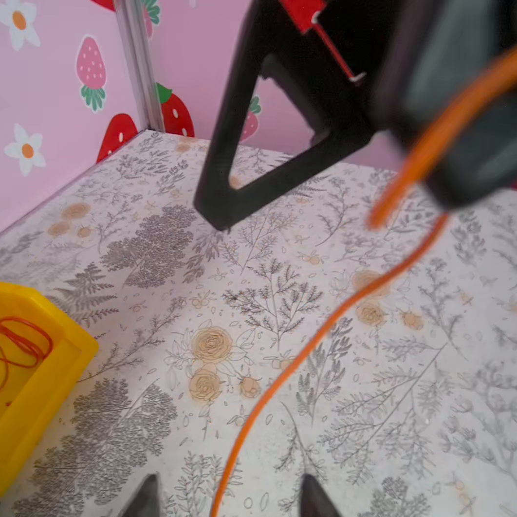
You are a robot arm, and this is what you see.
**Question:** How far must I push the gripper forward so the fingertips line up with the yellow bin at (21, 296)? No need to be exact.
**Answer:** Roughly 0.17 metres ahead of the tips.

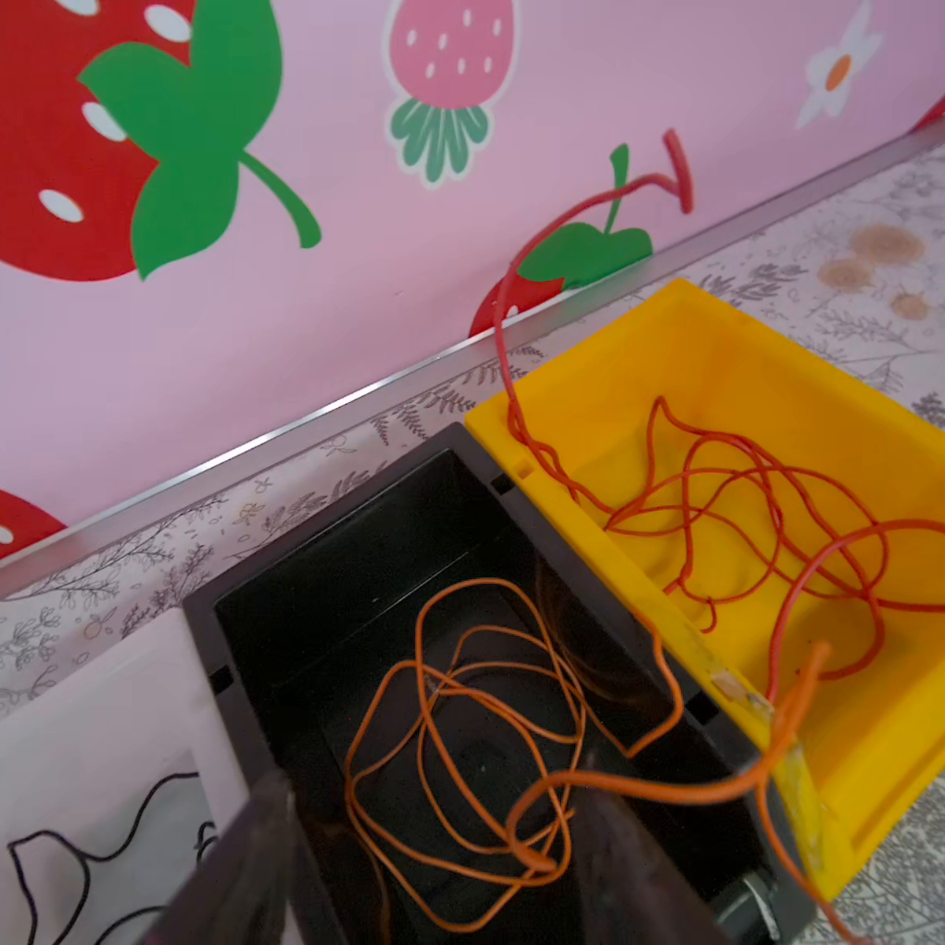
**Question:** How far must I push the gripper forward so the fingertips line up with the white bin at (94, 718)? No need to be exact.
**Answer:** Roughly 0.07 metres ahead of the tips.

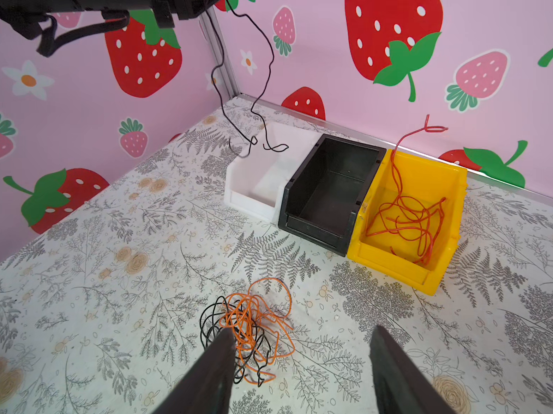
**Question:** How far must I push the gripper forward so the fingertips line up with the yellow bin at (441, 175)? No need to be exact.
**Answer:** Roughly 0.29 metres ahead of the tips.

